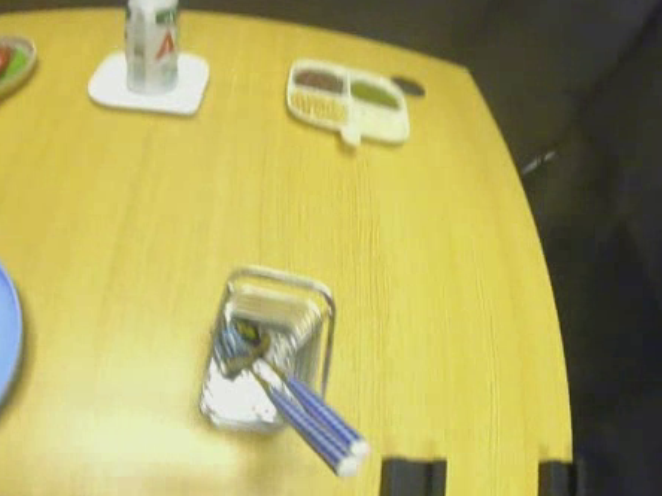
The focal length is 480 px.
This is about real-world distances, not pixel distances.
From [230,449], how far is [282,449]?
4.0 cm

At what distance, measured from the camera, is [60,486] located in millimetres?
261

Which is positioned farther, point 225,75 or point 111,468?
point 225,75

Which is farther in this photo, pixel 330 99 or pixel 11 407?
pixel 330 99

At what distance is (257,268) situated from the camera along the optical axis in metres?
0.416

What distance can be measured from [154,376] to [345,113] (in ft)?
1.363

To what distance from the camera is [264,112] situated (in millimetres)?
558

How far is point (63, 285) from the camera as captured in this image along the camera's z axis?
359 mm

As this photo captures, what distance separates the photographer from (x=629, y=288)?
19.52 inches

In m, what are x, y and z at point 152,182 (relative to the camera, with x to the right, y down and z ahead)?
(-0.171, -0.080, 0.452)

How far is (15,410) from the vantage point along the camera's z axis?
0.934 ft

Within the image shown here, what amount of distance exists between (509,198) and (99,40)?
61.7 cm

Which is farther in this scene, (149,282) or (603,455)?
(603,455)

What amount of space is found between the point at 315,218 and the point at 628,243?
388 mm

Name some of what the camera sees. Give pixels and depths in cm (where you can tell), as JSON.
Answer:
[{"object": "bottle", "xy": [152, 30], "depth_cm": 40.5}, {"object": "wire cutlery holder", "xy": [273, 346]}, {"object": "wooden bench", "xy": [139, 213], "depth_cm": 42.5}, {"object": "white coaster", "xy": [184, 94], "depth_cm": 53.9}]

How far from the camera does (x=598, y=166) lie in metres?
0.572

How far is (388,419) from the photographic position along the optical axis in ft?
1.185

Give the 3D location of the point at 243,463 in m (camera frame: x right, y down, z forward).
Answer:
(-0.060, 0.179, 0.312)
